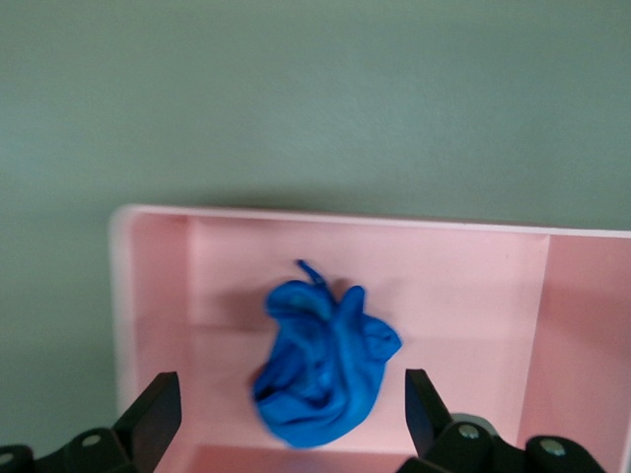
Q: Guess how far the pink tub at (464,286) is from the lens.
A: 12.6 inches.
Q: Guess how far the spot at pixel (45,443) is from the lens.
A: 13.6 inches.
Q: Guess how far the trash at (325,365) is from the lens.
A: 11.3 inches.
